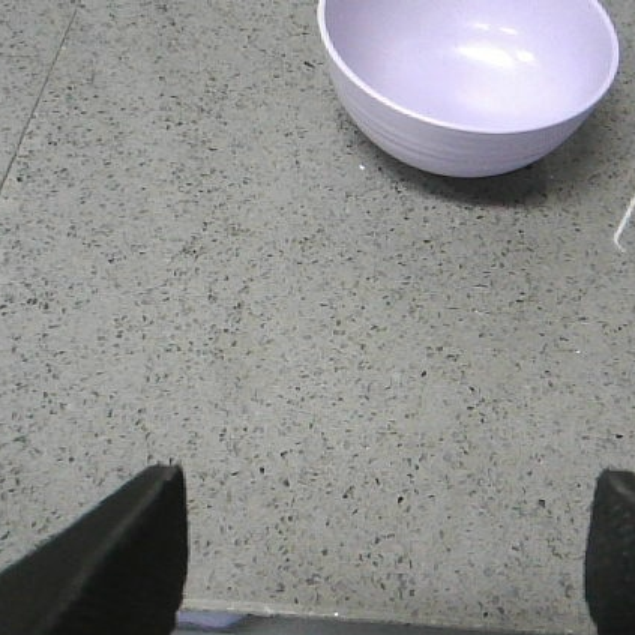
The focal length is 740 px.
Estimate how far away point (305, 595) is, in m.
0.254
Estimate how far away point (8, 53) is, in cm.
37.5
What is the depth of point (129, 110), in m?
0.364
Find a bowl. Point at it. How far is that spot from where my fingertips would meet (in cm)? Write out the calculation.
Where the fingertips would meet: at (393, 521), depth ≈ 12.0 cm
Bowl: at (469, 77), depth ≈ 38.3 cm
Ahead = object depth − fingertip depth = 38.3 − 12.0 = 26.3 cm
Right of the fingertips ≈ 3.9 cm
Down from the fingertips ≈ -16.3 cm
Straight-line distance = √(ahead² + right² + down²) = √(26.3² + 3.9² + (-16.3)²) = 31.2 cm
